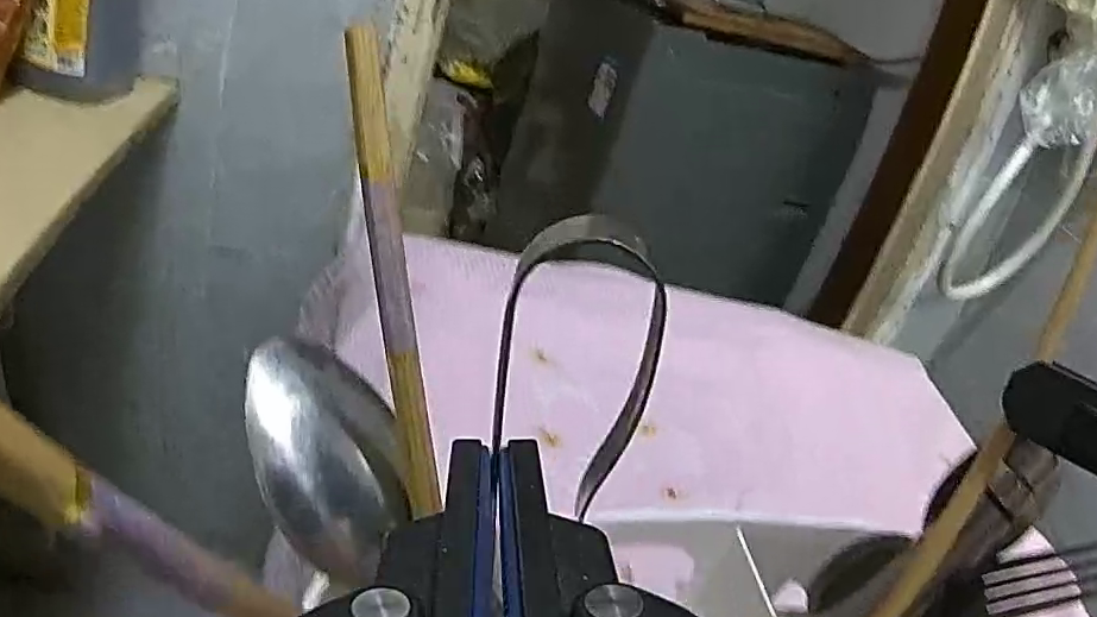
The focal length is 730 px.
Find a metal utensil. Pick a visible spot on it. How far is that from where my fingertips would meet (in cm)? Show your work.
Where the fingertips would meet: at (489, 465), depth ≈ 13.1 cm
Metal utensil: at (326, 446), depth ≈ 14.1 cm
Forward = object depth − fingertip depth = 14.1 − 13.1 = 1.0 cm
Right of the fingertips ≈ -3.3 cm
Down from the fingertips ≈ 0.0 cm
Distance = √(forward² + right² + down²) = √(1.0² + (-3.3)² + 0.0²) = 3.4 cm
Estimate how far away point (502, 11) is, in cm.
192.0
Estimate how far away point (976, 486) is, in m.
0.149
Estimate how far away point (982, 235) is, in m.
0.865
